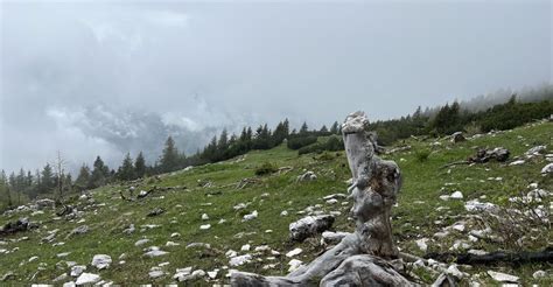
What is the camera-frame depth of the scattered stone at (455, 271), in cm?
831.2
